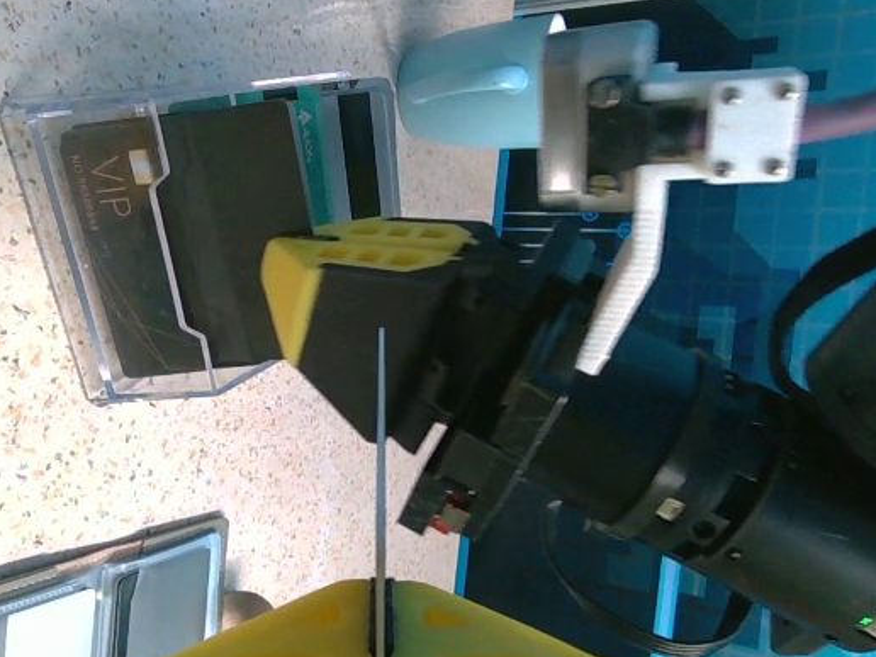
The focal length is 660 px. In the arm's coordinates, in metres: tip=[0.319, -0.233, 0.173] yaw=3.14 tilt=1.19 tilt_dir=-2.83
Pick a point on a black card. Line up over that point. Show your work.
Black card: pixel (121, 272)
Where the gripper would land: left of the image
Offset right in the image ≈ 0.093 m
Offset up in the image ≈ 0.043 m
Image right, in the arm's axes = (cos(yaw), sin(yaw)) = (cos(3.14), sin(3.14)) = (-1.000, 0.002)
Image up, in the arm's axes = (-sin(yaw), cos(yaw)) = (-0.002, -1.000)
Move = offset right × image right + offset up × image up = 0.093 × (-1.000, 0.002) + 0.043 × (-0.002, -1.000) = (-0.093, -0.043) m
Target = tip + move = (0.319, -0.233) + (-0.093, -0.043) = (0.226, -0.276) m
Distance to move = √((-0.093)² + (-0.043)²) = 0.102 m
Lined up to begin with (within 0.02 m)? 0.102 ≥ 0.02, so no
